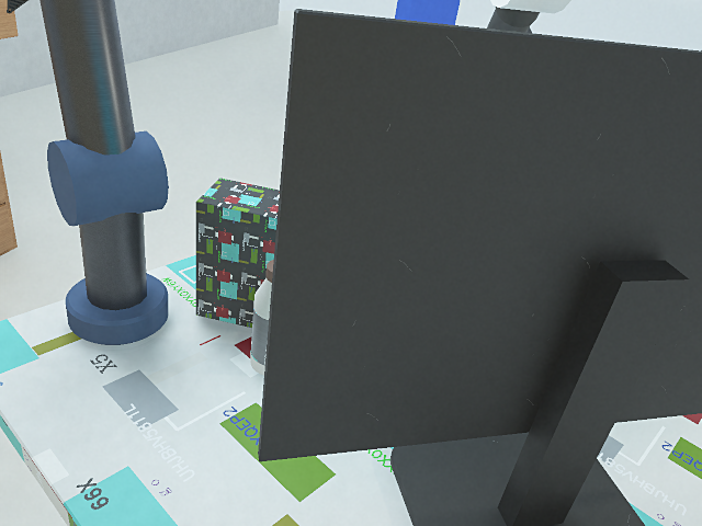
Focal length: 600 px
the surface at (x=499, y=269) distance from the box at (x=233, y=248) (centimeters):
37.4
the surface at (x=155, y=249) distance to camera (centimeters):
199.2
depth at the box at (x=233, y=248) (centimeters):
68.5
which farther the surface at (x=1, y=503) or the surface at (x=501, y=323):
surface at (x=1, y=503)
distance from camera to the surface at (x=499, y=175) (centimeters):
35.4
